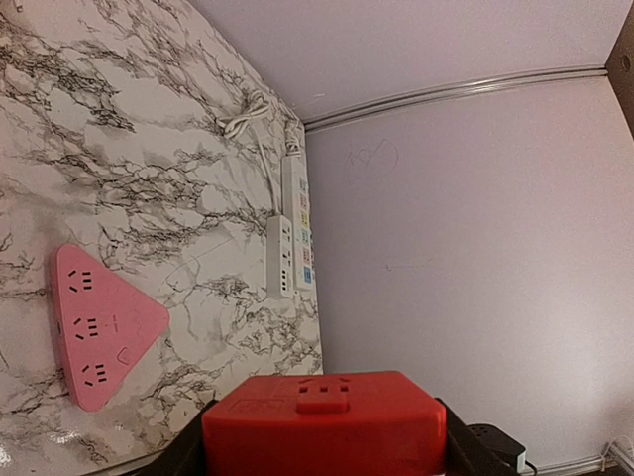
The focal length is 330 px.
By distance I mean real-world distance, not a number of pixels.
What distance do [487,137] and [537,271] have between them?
36.8 cm

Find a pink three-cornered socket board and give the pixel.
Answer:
[99, 337]

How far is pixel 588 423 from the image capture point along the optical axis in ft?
1.847

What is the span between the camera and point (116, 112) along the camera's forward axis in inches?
12.95

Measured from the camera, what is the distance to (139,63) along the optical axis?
36.4 centimetres

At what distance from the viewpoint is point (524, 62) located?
706 millimetres

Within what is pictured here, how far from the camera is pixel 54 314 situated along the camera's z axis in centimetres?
23.4

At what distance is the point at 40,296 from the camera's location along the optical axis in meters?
0.223

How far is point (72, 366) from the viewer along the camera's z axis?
0.712 feet

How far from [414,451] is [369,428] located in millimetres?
13

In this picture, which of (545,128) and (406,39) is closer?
(406,39)

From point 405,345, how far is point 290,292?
0.335 m

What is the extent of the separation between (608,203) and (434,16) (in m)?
0.626

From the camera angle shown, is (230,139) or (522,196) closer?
(230,139)

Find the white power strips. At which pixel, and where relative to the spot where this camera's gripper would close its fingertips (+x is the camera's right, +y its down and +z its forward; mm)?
(281, 258), offset (-78, -28, 527)

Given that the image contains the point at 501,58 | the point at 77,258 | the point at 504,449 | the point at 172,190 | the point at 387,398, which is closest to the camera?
the point at 387,398

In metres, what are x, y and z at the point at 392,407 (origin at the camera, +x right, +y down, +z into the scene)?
(0.017, 0.040, 0.074)

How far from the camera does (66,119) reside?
263 mm

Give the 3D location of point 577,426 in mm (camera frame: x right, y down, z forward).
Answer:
(623, 446, 574)
